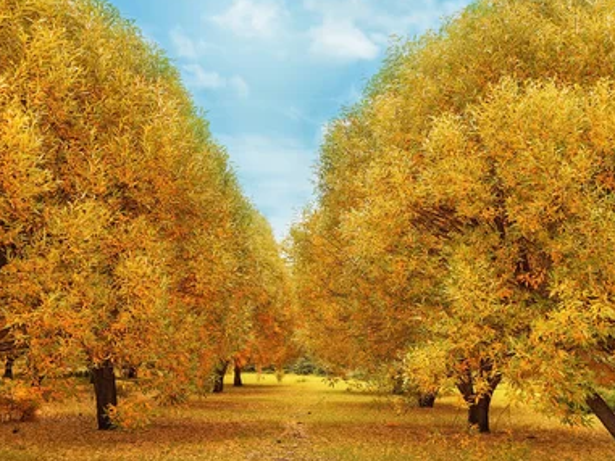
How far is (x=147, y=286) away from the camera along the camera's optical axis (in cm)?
1593

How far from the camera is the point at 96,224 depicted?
14515 mm

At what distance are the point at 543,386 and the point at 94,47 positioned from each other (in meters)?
15.7

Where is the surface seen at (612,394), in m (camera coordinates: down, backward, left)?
(10.71, -40.05, -19.93)

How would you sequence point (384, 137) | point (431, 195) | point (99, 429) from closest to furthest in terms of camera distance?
1. point (431, 195)
2. point (384, 137)
3. point (99, 429)

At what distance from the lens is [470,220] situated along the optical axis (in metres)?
17.7

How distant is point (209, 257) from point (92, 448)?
961 centimetres

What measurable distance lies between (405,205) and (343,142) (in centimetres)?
1788

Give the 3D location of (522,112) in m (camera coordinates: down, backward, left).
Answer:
(-2.91, -15.10, -5.27)

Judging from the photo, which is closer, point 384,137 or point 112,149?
point 112,149

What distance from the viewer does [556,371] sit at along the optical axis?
12988 mm

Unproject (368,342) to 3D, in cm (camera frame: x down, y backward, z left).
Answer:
(520, -2834, -284)

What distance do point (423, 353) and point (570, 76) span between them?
9.40 m

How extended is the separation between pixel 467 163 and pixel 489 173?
982 mm

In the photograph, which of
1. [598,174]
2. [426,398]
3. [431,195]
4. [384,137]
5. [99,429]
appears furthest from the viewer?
[426,398]

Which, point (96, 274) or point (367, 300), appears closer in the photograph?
point (96, 274)

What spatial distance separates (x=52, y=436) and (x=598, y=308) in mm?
24961

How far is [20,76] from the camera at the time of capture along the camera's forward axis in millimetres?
14727

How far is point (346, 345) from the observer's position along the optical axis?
36.0 m

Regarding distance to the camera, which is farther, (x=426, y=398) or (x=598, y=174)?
(x=426, y=398)

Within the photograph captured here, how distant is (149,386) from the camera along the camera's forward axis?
723 inches

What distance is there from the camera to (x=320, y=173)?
38.9 meters

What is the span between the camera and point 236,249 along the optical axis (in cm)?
3637
